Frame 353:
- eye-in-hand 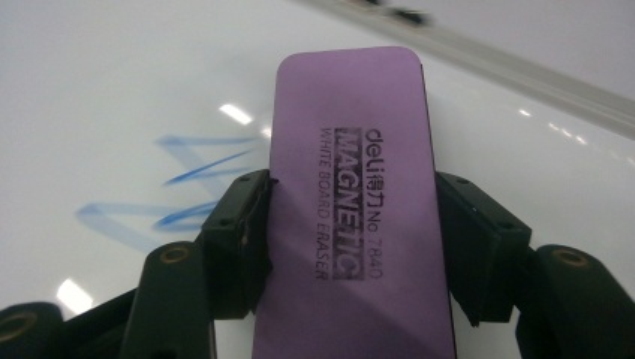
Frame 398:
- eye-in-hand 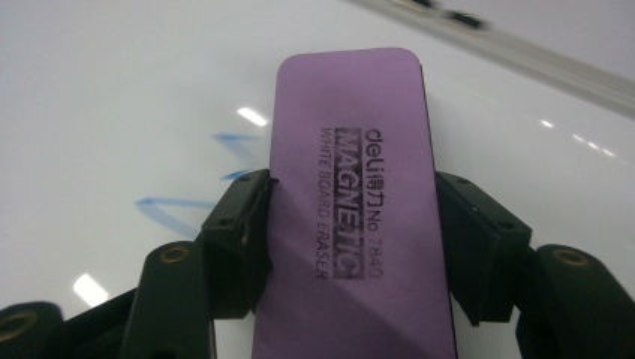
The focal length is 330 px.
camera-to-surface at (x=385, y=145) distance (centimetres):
8.8
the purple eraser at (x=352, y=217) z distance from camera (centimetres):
8.3
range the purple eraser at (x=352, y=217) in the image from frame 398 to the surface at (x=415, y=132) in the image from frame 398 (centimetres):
2.9
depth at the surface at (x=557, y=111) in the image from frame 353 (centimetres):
13.7
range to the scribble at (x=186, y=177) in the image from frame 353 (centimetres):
13.1
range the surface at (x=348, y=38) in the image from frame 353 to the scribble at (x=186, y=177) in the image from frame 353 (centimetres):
9.8
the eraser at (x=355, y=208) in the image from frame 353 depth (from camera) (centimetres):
8.3
